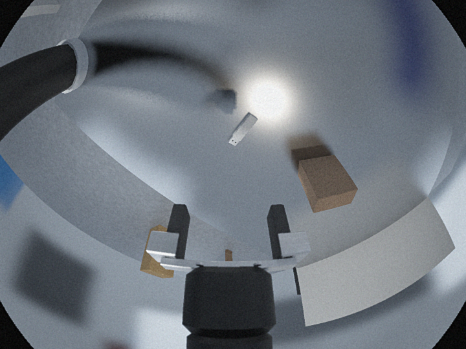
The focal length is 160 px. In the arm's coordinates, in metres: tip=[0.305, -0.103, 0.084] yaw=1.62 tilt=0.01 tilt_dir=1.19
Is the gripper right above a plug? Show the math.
Plug: at (243, 129)
Spot straight below the gripper: (228, 131)
Offset right in the picture ≈ 0.021 m
Offset up in the picture ≈ 0.008 m
Picture right, in the arm's axes = (cos(yaw), sin(yaw)) = (cos(1.62), sin(1.62)) = (-0.049, 0.999)
Picture up, in the arm's axes = (-sin(yaw), cos(yaw)) = (-0.999, -0.049)
Move = offset right × picture right + offset up × picture up = 0.021 × (-0.049, 0.999) + 0.008 × (-0.999, -0.049) = (-0.009, 0.021) m
New position = tip + move = (0.305, -0.103) + (-0.009, 0.021) = (0.296, -0.082) m
Distance to move = √((-0.009)² + 0.021²) = 0.023 m
Lined up (within 0.02 m)? 0.023 ≥ 0.02, so no
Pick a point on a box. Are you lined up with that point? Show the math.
Box: at (326, 183)
Spot straight below the gripper: (228, 131)
Offset right in the picture ≈ 0.149 m
Offset up in the picture ≈ -0.045 m
Picture right, in the arm's axes = (cos(yaw), sin(yaw)) = (cos(1.62), sin(1.62)) = (-0.049, 0.999)
Picture up, in the arm's axes = (-sin(yaw), cos(yaw)) = (-0.999, -0.049)
Move = offset right × picture right + offset up × picture up = 0.149 × (-0.049, 0.999) + (-0.045) × (-0.999, -0.049) = (0.038, 0.151) m
New position = tip + move = (0.305, -0.103) + (0.038, 0.151) = (0.343, 0.048) m
Distance to move = √(0.038² + 0.151²) = 0.156 m
Lined up (within 0.02 m)? 0.156 ≥ 0.02, so no
